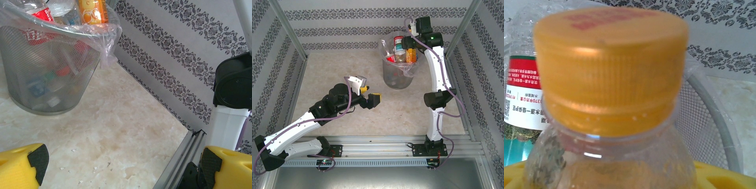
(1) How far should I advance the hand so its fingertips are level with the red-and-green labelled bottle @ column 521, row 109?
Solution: 29mm.
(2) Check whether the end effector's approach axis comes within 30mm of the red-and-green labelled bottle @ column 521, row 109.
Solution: No.
